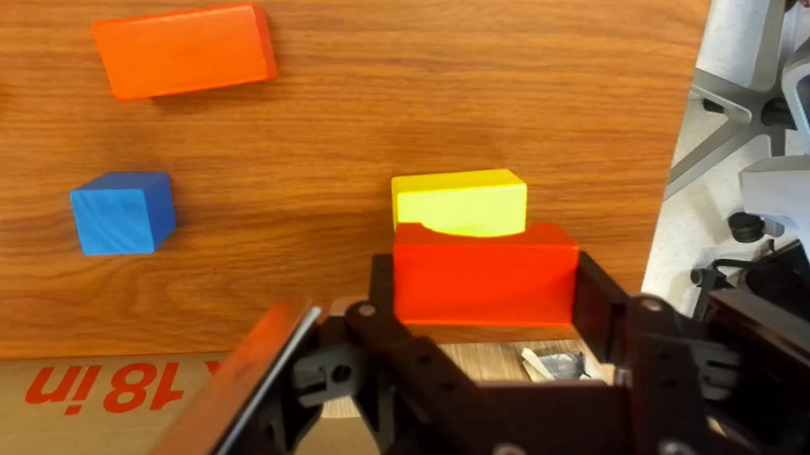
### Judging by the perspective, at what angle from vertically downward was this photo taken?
22°.

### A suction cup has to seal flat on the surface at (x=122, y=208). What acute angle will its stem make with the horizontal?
88°.

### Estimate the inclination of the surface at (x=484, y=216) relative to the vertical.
84°.

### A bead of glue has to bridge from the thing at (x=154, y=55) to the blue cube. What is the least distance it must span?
4 centimeters.

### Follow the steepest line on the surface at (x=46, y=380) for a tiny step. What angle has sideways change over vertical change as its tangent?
16°.

